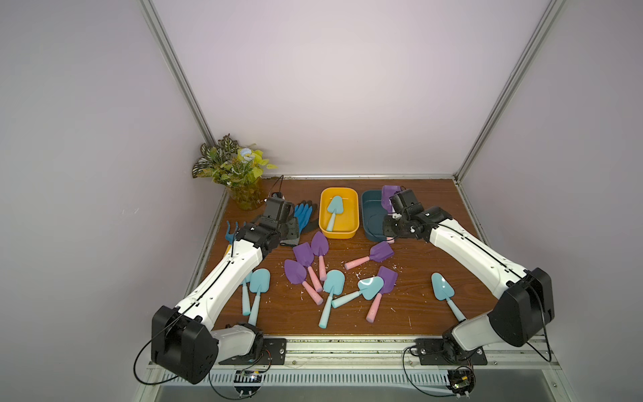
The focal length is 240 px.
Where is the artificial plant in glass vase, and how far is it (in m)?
(238, 167), 0.996 m
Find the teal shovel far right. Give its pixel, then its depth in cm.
(443, 290), 85.7 cm
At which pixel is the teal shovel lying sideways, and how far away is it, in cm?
(368, 287), 87.5 cm
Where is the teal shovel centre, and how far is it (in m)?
(334, 282), 0.884 m
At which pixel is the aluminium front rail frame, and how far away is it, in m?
(323, 369), 0.729 m
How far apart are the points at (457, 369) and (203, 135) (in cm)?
123.4
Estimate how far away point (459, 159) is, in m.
1.16
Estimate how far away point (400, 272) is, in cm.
91.4
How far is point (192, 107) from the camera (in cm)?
93.5
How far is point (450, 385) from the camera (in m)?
0.70
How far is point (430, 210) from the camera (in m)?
0.59
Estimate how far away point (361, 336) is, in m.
0.78
